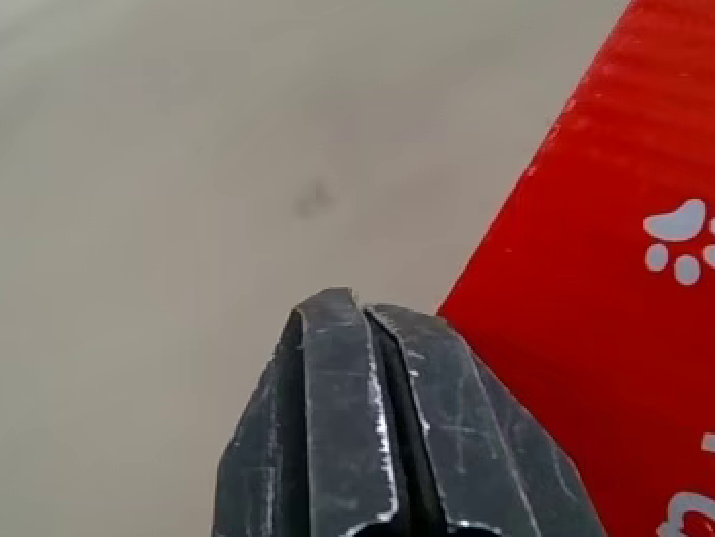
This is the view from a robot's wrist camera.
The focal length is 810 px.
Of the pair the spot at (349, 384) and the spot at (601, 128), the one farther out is the spot at (601, 128).
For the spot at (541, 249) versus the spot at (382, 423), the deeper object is the spot at (541, 249).
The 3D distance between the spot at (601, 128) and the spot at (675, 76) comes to 10 millimetres.
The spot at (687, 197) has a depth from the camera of 99 millimetres.
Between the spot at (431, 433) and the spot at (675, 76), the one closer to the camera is the spot at (431, 433).
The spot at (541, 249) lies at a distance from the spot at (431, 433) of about 44 millimetres.
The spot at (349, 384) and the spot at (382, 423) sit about 5 millimetres from each other.
